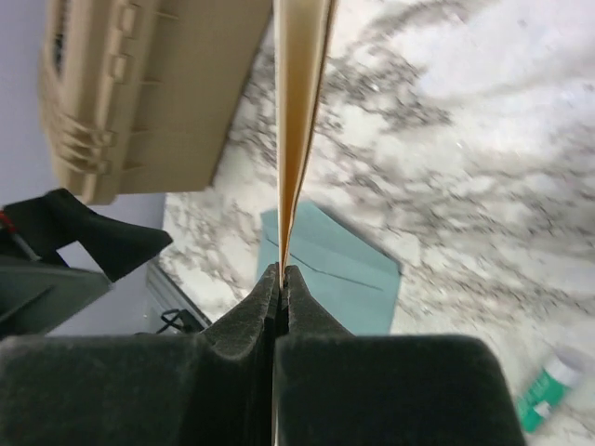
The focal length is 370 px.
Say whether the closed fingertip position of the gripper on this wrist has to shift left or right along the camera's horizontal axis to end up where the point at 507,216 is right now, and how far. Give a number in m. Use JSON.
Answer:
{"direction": "right", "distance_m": 0.163}

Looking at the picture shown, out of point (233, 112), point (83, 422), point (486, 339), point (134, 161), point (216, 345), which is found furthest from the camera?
point (233, 112)

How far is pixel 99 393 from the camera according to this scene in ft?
0.10

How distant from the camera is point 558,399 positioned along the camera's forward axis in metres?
0.24

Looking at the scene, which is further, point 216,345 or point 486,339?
point 486,339

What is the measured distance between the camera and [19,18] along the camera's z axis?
0.56 m

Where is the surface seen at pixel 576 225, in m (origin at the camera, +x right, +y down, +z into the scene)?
(0.187, 0.000, 0.244)

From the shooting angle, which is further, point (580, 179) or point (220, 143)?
point (220, 143)

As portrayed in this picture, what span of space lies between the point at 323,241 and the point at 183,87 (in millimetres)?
260

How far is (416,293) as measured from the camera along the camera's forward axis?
335 millimetres

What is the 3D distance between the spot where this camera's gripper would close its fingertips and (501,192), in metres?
0.21

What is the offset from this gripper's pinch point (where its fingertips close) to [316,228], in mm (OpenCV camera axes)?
(25, -17, 278)

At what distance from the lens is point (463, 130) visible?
0.975 feet

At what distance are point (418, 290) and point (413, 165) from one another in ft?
0.37

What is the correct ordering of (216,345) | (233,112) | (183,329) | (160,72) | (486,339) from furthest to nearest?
(183,329) → (233,112) → (160,72) → (486,339) → (216,345)

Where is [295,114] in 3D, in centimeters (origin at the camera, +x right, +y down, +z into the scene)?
(-0.1, -3.0, 10.0)

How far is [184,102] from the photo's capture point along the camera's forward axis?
1.540ft

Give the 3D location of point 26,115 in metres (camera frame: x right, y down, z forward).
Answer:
(-0.456, -0.183, 0.599)

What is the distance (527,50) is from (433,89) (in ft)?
0.24

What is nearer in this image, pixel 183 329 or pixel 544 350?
pixel 544 350

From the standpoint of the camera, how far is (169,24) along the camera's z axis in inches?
15.47

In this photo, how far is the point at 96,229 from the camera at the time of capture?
327 millimetres

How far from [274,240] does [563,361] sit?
0.33 m

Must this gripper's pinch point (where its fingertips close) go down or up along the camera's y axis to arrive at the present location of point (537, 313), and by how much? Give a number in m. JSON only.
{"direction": "down", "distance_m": 0.045}

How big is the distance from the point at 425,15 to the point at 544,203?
191 mm

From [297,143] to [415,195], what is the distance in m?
0.25

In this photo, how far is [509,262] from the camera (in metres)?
0.28
